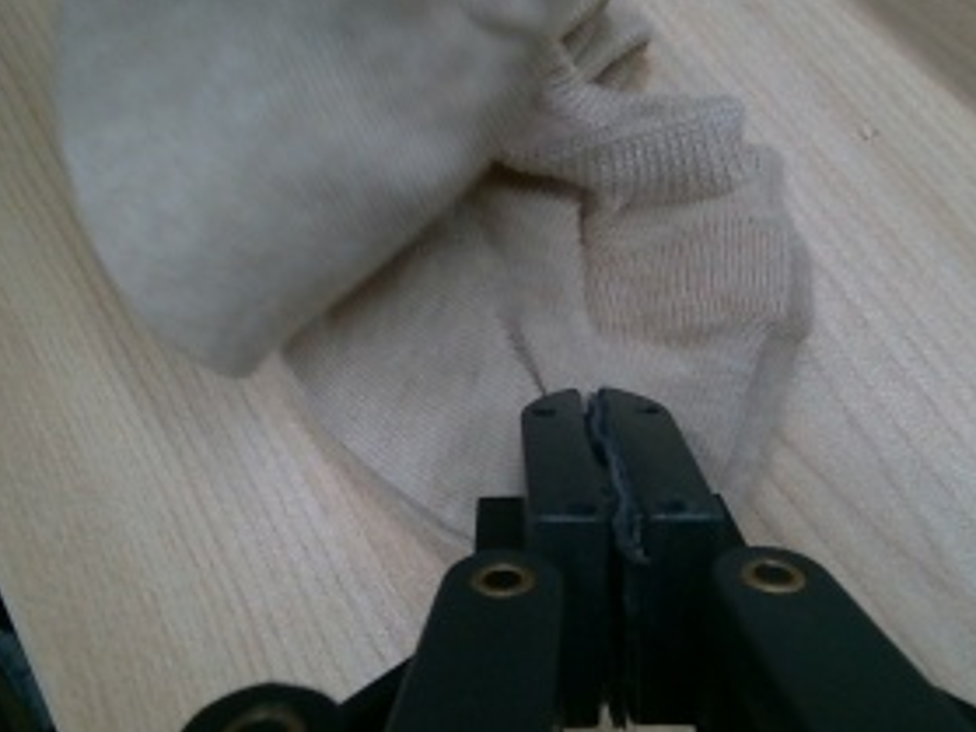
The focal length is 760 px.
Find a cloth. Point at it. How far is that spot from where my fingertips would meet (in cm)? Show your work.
Where the fingertips would meet: at (583, 443), depth ≈ 11.2 cm
Cloth: at (599, 267), depth ≈ 10.5 cm
Forward = object depth − fingertip depth = 10.5 − 11.2 = -0.7 cm
Right of the fingertips ≈ 0.2 cm
Down from the fingertips ≈ -2.5 cm
Distance = √(forward² + right² + down²) = √((-0.7)² + 0.2² + (-2.5)²) = 2.6 cm
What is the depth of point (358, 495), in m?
0.12
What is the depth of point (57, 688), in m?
0.12
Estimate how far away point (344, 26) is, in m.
0.08
